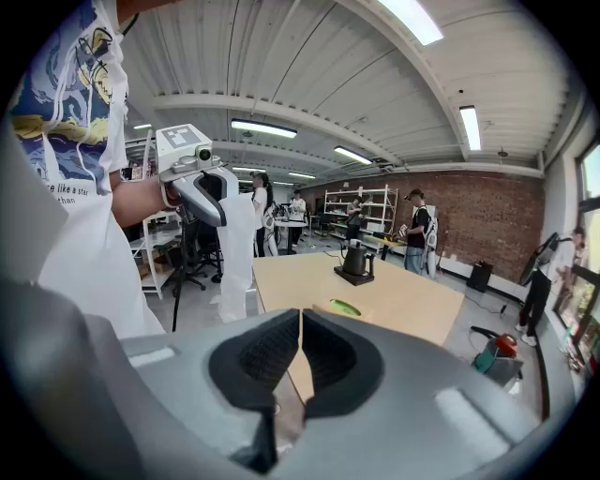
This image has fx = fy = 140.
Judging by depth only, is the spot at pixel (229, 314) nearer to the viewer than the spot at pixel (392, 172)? Yes.
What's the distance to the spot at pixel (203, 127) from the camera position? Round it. 2.3m.
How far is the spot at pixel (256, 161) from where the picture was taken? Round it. 4.8m.
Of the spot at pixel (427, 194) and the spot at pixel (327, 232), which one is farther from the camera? The spot at pixel (327, 232).
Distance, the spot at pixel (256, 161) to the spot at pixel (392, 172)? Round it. 4.6m.
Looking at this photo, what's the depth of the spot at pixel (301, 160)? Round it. 4.6m.
